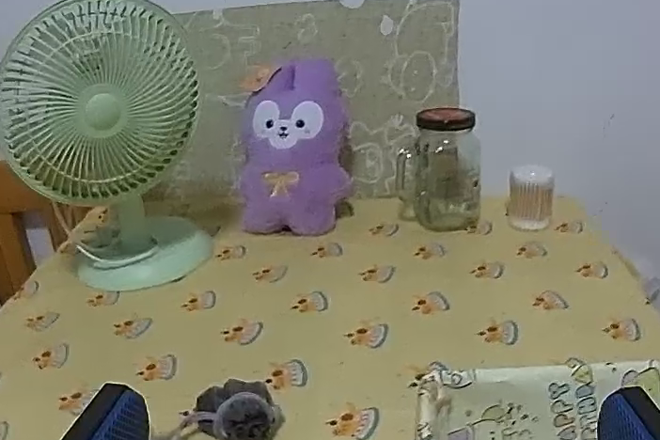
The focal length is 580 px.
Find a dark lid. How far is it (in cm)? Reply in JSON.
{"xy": [441, 116], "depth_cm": 67.6}
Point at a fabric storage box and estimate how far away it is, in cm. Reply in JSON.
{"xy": [488, 426], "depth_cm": 31.0}
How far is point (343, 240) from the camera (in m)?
0.698
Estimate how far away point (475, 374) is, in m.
0.301
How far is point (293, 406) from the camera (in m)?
0.428
